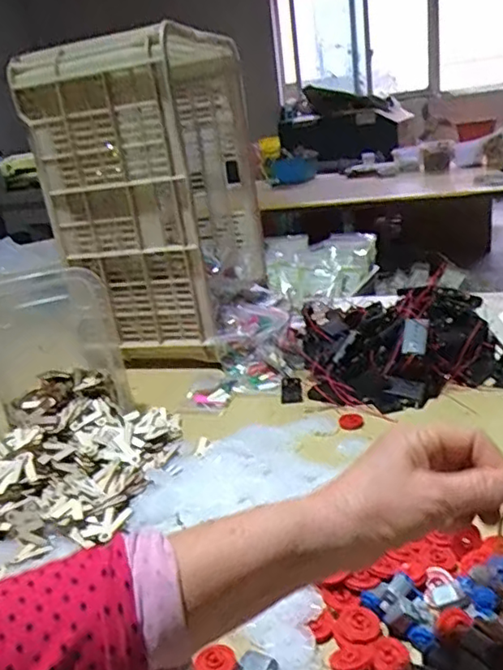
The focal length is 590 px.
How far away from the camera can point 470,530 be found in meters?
0.543

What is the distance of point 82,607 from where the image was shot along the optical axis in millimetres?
278

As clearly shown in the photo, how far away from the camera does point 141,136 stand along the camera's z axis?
36.48 inches

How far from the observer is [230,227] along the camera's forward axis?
3.943ft

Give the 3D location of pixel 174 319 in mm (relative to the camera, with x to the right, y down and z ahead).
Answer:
(-129, -26, 984)

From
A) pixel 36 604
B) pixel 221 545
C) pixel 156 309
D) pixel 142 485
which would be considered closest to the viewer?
pixel 36 604

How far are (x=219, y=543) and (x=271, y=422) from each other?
0.499 meters

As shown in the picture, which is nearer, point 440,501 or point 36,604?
point 36,604

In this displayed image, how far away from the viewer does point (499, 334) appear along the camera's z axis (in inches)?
33.68

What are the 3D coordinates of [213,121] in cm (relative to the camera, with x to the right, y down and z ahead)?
(-7.4, -42.2, 117.4)

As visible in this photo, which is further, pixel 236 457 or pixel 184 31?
pixel 184 31

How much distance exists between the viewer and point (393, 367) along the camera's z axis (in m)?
0.797

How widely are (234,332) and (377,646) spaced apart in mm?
591

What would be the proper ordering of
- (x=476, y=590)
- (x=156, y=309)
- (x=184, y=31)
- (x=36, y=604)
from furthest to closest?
(x=156, y=309), (x=184, y=31), (x=476, y=590), (x=36, y=604)

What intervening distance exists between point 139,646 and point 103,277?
2.544 ft

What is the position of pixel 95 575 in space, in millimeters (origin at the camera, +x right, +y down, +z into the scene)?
(-77, 119, 289)

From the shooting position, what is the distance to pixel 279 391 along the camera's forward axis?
2.893 feet

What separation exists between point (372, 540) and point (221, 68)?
999mm

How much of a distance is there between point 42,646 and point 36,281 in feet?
2.154

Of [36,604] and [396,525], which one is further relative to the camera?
[396,525]

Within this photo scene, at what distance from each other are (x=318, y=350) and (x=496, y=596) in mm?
508

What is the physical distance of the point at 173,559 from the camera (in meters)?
0.295

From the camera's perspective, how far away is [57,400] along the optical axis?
0.820 meters
